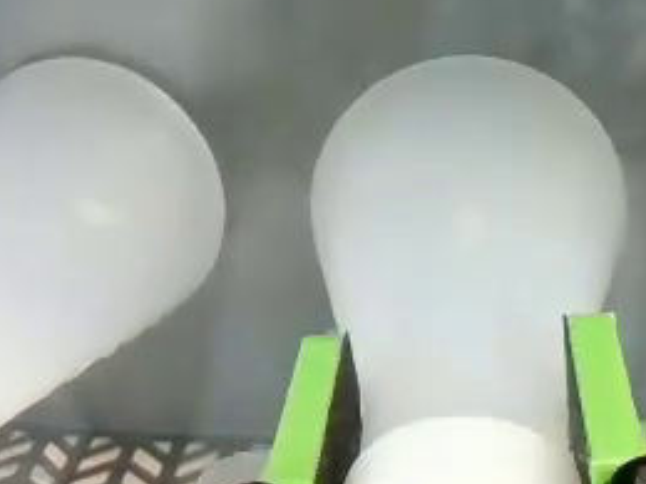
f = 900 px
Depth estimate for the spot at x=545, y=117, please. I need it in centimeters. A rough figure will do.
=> The camera is 21 cm from the spot at x=545, y=117.
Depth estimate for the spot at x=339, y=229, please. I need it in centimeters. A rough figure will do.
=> Its depth is about 20 cm.
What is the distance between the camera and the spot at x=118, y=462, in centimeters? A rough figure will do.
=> Depth: 30 cm.
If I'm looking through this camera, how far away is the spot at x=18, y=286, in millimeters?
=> Around 187 mm.
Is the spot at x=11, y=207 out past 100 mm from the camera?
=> Yes.
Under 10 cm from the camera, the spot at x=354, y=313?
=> No.
